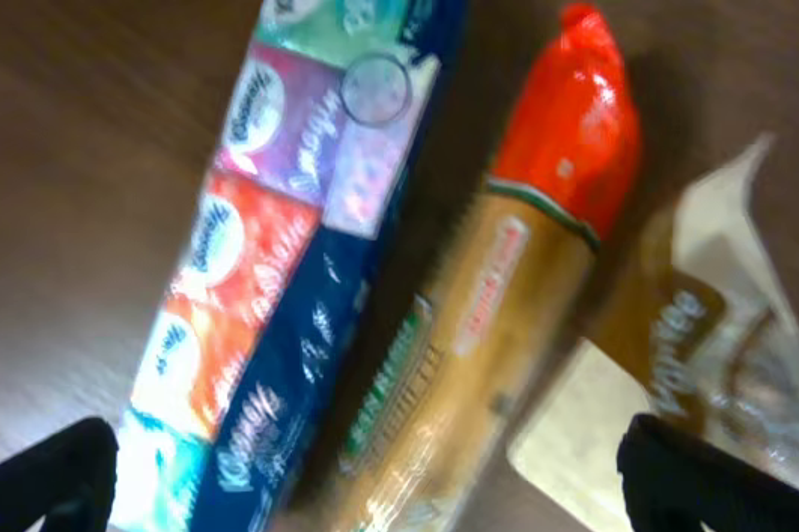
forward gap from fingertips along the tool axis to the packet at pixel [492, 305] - 77 mm
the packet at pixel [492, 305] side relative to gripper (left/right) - Right
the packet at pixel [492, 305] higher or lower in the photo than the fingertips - Higher
